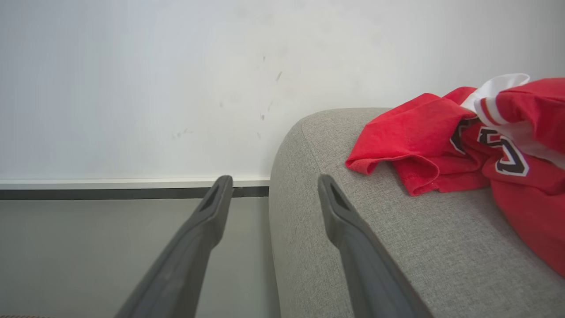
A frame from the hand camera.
Please compare the plain pale wall at (x=177, y=88) and the surface at (x=445, y=105) and say which is nearer to the camera.
The surface at (x=445, y=105) is nearer the lens.
Which is more close to camera, the surface at (x=423, y=210) or the surface at (x=223, y=77)?
The surface at (x=423, y=210) is closest.
The surface at (x=80, y=171) nearer to the lens than the crumpled red shirt at (x=442, y=145)? (yes/no)
No
The surface at (x=412, y=97) or the surface at (x=440, y=305): which one is nearer the camera?
The surface at (x=440, y=305), by the look of it.
What's the camera depth reading for the surface at (x=89, y=205)?
The depth is 56.5 centimetres.
